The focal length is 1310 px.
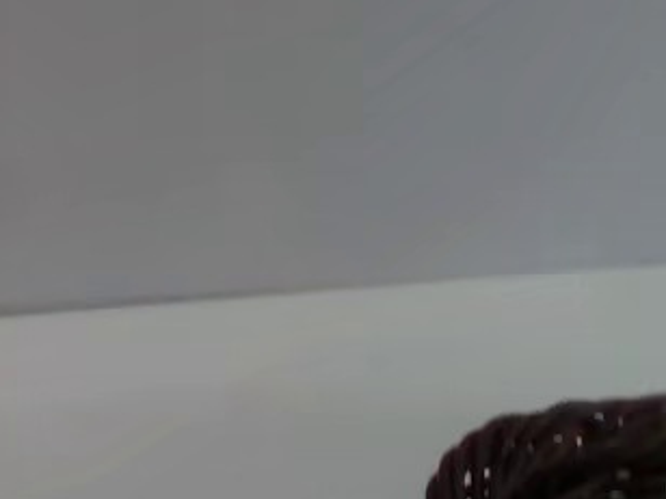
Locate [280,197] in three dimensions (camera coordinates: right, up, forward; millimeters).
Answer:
(-18, 17, 440)

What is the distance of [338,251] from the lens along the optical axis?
0.47 meters

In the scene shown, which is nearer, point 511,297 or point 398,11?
point 398,11

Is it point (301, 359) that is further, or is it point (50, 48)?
point (301, 359)

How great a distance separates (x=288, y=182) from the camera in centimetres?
43.6

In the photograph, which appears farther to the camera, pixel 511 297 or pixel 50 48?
pixel 511 297

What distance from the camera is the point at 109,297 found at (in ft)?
1.49

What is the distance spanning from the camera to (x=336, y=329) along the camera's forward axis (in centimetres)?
47.5

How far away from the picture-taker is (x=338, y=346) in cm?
46.9

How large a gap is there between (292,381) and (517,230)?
0.11 m

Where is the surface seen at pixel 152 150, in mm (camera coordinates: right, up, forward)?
(-56, 31, 404)

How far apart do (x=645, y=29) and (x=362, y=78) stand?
97 millimetres

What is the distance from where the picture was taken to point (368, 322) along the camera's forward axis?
48.0 centimetres

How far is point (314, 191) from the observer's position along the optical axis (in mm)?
444

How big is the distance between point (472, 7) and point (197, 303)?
144 mm

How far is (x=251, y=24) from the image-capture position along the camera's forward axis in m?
0.38

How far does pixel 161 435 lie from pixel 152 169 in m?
0.09

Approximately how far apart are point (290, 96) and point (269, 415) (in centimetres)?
10.9

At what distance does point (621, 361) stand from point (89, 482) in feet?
0.66

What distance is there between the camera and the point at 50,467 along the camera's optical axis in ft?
1.33

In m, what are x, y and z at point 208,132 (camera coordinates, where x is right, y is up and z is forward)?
(-0.038, 0.036, 0.407)
